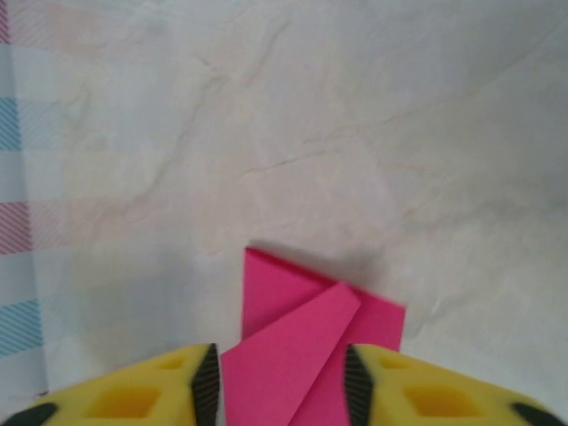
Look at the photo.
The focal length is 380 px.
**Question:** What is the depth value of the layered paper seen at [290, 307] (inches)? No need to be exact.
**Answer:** Approximately 7 inches

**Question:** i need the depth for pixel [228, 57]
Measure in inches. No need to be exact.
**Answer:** Approximately 8 inches

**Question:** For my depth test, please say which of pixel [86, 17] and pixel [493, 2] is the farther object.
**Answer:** Pixel [86, 17]

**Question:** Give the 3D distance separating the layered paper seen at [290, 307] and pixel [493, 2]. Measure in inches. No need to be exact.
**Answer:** Approximately 6 inches

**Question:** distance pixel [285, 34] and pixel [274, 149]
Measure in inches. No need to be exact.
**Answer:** Approximately 2 inches

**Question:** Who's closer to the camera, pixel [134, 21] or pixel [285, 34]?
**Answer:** Pixel [285, 34]

